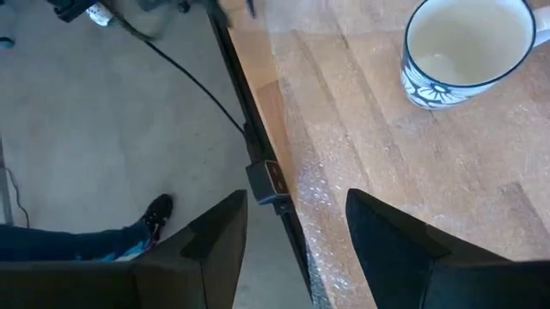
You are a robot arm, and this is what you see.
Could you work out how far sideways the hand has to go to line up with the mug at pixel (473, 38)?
Right: 0.158 m

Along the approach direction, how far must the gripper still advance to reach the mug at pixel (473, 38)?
About 0.159 m

